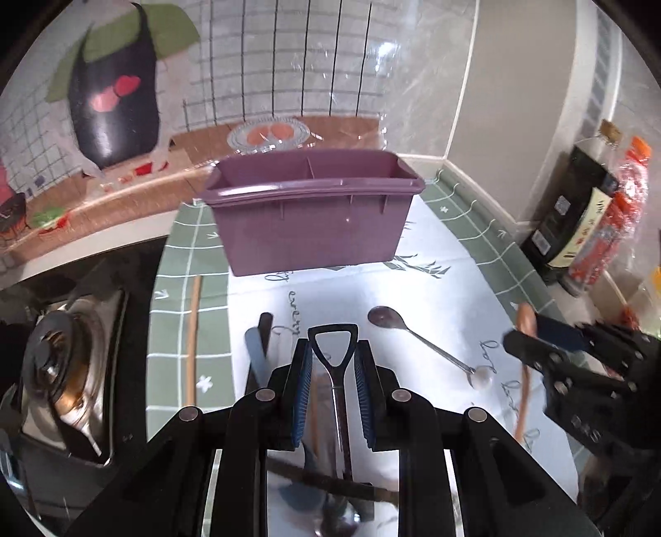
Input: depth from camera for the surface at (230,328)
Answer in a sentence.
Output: It's about 21.7 cm away.
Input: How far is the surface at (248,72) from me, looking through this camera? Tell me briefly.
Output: Depth: 23.3 cm.
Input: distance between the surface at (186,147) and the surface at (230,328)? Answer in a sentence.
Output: I'd say 26.9 cm.
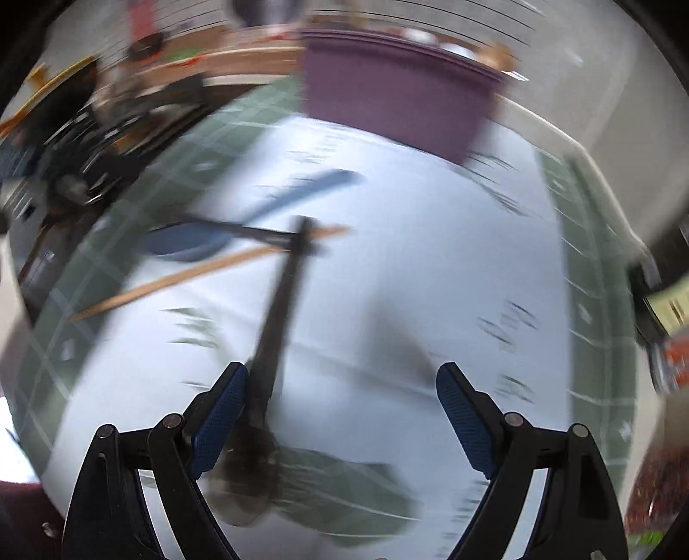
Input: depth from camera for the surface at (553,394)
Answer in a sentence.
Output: It's about 11.9 cm away.
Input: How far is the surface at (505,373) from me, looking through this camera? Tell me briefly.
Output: Depth: 12.6 cm.
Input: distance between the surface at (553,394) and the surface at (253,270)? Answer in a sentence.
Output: I'd say 20.1 cm.
